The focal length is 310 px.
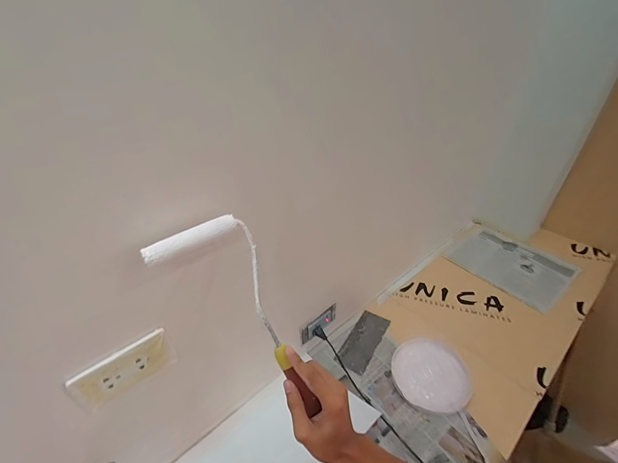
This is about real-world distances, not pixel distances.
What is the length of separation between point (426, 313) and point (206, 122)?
2.581ft

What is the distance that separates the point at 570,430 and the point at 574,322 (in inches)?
36.91

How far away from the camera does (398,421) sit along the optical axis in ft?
2.15

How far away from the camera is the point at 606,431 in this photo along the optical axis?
1.51 metres

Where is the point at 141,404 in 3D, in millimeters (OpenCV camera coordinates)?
(-318, 329, 590)

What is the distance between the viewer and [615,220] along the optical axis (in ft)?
2.96

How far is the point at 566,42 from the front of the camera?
0.72 metres

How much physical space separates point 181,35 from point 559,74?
90.6 cm

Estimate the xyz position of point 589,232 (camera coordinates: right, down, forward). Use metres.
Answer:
(0.929, 0.003, 1.035)

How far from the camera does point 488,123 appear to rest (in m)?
1.13

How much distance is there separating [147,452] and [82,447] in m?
0.11

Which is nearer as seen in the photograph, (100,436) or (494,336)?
(100,436)

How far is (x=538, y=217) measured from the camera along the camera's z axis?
1192 millimetres

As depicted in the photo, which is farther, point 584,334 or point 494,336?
point 584,334

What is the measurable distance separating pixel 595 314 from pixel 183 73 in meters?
1.73

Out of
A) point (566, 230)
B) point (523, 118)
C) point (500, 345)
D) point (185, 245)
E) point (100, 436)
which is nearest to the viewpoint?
point (185, 245)

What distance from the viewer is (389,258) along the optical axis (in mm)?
965

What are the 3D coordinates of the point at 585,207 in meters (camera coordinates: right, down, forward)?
(0.851, -0.074, 0.961)

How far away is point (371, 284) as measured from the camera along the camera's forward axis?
94.1 centimetres

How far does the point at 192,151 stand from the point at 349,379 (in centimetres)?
67.8

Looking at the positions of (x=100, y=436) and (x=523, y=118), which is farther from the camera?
(x=523, y=118)

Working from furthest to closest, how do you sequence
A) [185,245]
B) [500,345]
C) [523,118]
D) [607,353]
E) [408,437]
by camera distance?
[607,353]
[523,118]
[500,345]
[408,437]
[185,245]

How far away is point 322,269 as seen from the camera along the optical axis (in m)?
0.94
